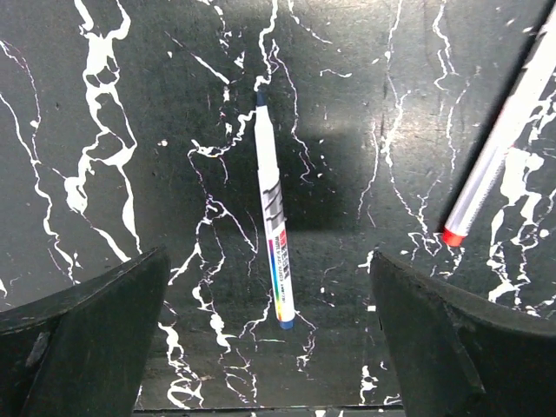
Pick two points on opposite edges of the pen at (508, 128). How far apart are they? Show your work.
Physical size ≈ 1.1 cm
Edge pixels: (495, 122), (519, 134)
Apparent size = sqrt((519 - 495)^2 + (134 - 122)^2) = 27 px
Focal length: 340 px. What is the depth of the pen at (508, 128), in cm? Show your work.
Depth = focal length * physical size / apparent size = 340 * 1.1 / 27 = 13.9 cm
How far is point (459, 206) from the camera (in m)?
0.16
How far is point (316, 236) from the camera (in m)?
0.18
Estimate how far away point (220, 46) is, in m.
0.14
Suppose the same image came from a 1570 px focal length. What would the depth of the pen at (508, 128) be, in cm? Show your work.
Depth = focal length * physical size / apparent size = 1570 * 1.1 / 27 = 64.0 cm
